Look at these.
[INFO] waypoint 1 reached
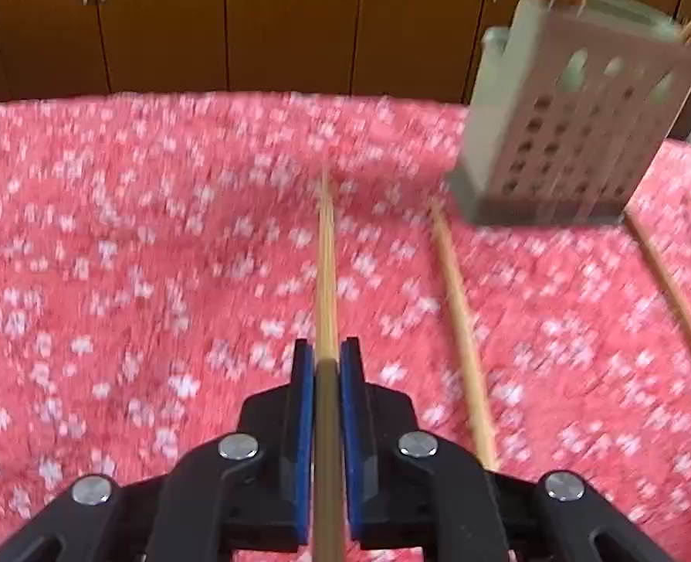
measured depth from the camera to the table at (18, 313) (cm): 20.1
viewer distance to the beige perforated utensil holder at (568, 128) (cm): 22.9
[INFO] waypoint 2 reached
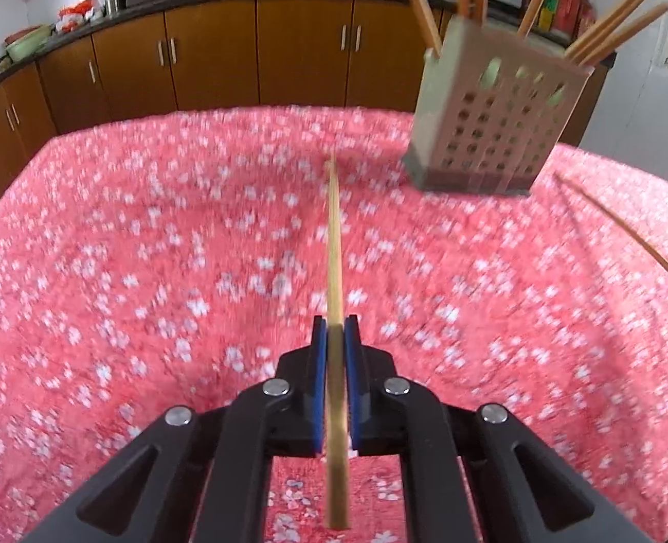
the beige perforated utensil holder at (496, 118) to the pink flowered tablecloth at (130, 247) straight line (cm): 28.0
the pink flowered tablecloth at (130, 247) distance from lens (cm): 18.9
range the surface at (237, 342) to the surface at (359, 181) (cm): 15.7
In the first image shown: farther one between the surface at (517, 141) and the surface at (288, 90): surface at (288, 90)
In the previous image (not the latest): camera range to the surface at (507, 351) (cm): 22.0
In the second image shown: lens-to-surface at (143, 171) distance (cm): 24.2
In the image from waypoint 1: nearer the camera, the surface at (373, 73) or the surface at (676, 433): surface at (676, 433)
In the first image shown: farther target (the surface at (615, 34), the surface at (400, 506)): surface at (615, 34)
